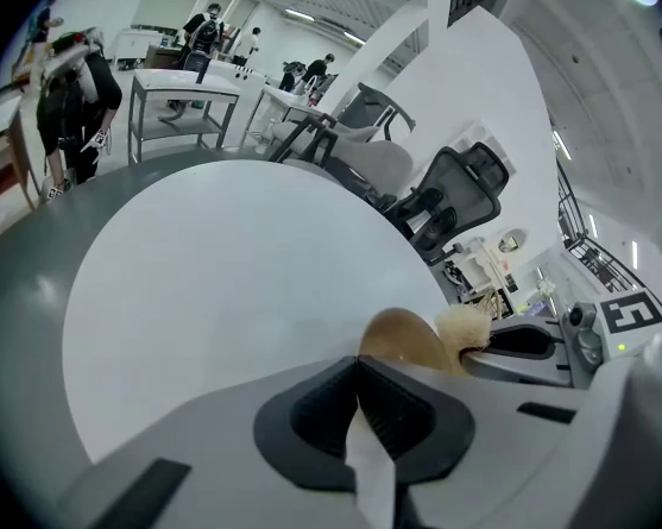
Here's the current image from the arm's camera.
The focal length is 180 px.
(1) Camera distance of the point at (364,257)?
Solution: ~10.1 inches
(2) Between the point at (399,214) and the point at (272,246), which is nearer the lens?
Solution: the point at (272,246)
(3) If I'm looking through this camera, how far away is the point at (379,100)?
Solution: ~50.8 inches
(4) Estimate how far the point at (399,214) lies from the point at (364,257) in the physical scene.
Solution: ~41.8 inches
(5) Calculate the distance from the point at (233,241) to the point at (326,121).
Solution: ~56.1 inches
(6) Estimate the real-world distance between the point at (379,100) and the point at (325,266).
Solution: ~76.2 inches
